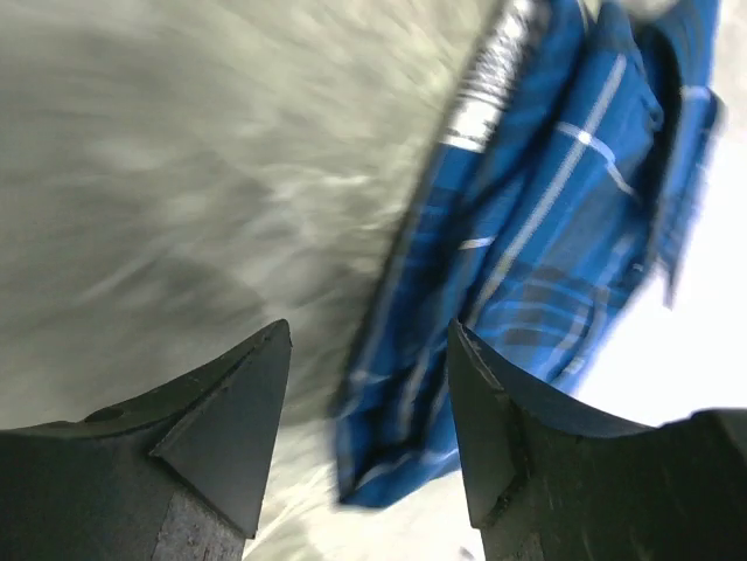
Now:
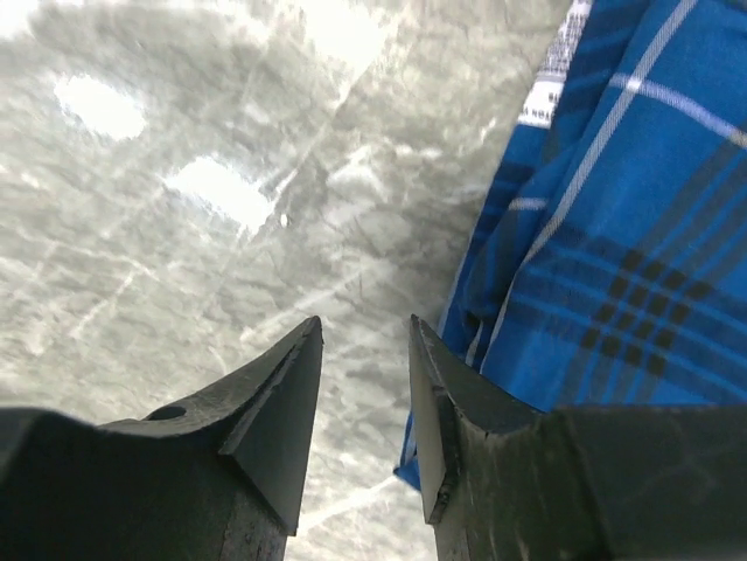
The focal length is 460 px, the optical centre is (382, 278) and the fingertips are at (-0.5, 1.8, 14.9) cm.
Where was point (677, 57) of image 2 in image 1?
[614, 118]
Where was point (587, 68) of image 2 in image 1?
[528, 103]
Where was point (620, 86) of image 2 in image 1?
[572, 136]
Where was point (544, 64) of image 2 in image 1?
[475, 83]
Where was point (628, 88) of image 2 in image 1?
[580, 140]
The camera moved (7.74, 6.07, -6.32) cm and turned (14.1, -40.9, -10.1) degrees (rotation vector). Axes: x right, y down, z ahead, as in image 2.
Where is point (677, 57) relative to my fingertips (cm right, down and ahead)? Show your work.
Same point in image 1: (614, 118)
Lens distortion: small
Corrected for the turn = (614, 118) rotated by (-14.1, 40.9, 10.1) degrees = (1489, 265)
Disparity in x = 1489 - 677 = 812 px
Pixels from centre = 1489 - 382 = 1107 px
Depth = (focal length * move right - pixels from centre * move ahead) / disparity = (460 * 7.74 - 1107 * (-6.32)) / 812 = (3560.4 - (-6996.24)) / 812 = 10556.64 / 812 = 13.0 cm
Right of the camera = (x - centre x) * depth / focal length = (677 - 382) * 13.0 / 460 = 8.3 cm
Down from the camera = (y - centre y) * depth / focal length = (57 - 278) * 13.0 / 460 = -6.2 cm
From the fingertips = (right, down, depth) - fingertips = (8.3, -6.2, 13.0) - (-0.5, 1.8, 14.9) = (8.8, -8.0, -1.9) cm
Between the fingers? no
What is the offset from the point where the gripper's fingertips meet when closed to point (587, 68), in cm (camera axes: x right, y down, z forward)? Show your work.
Same point in image 1: (528, 103)
Lens distortion: small
Corrected for the turn = (528, 103) rotated by (-14.1, 40.9, 10.1) degrees = (1137, 232)
Disparity in x = 1137 - 587 = 550 px
Pixels from centre = 1137 - 382 = 755 px
Depth = (focal length * move right - pixels from centre * move ahead) / disparity = (460 * 7.74 - 755 * (-6.32)) / 550 = (3560.4 - (-4771.6)) / 550 = 8332 / 550 = 15.1 cm
Right of the camera = (x - centre x) * depth / focal length = (587 - 382) * 15.1 / 460 = 6.7 cm
Down from the camera = (y - centre y) * depth / focal length = (68 - 278) * 15.1 / 460 = -6.9 cm
From the fingertips = (right, down, depth) - fingertips = (6.7, -6.9, 15.1) - (-0.5, 1.8, 14.9) = (7.2, -8.7, 0.2) cm
Between the fingers? no
